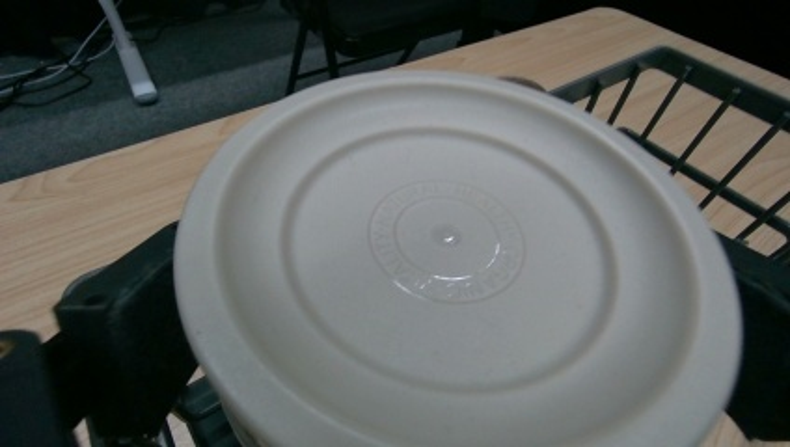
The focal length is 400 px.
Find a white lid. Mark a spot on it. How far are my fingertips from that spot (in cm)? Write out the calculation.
Where the fingertips would meet: at (431, 246), depth ≈ 11.2 cm
White lid: at (453, 282), depth ≈ 5.6 cm
Forward = object depth − fingertip depth = 5.6 − 11.2 = -5.6 cm
Right of the fingertips ≈ -0.2 cm
Down from the fingertips ≈ 0.2 cm
Straight-line distance = √(forward² + right² + down²) = √((-5.6)² + (-0.2)² + 0.2²) = 5.6 cm
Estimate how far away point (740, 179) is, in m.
0.28
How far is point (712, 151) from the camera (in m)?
0.30
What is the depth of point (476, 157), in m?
0.07
